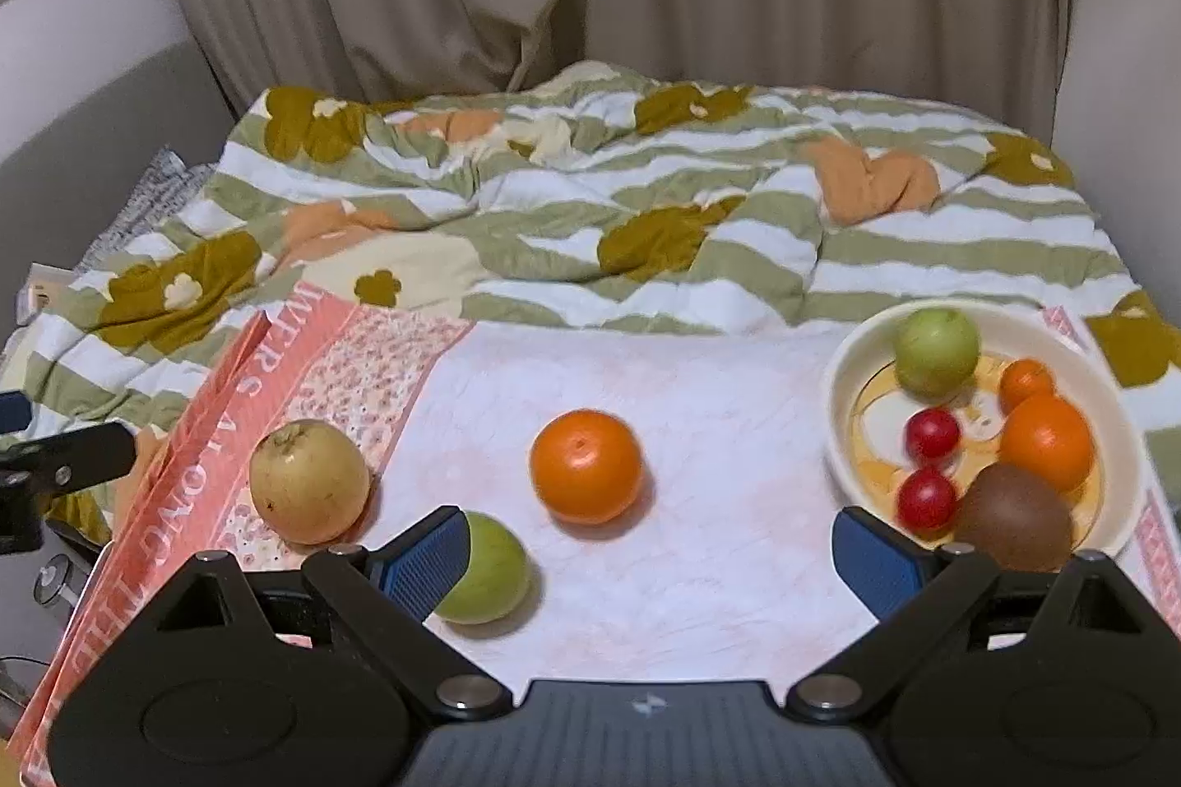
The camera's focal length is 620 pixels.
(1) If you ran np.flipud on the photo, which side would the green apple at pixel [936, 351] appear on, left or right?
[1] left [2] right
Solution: [2] right
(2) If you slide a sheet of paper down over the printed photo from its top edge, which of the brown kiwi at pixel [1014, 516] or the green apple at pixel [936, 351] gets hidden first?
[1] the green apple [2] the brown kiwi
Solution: [1] the green apple
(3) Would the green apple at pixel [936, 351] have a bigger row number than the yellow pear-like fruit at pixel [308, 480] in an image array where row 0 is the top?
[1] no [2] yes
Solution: [1] no
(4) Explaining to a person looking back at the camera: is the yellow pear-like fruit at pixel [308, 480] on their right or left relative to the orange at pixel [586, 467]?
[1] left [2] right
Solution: [2] right
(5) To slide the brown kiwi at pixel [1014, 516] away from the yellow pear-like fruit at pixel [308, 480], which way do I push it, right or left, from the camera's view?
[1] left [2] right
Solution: [2] right
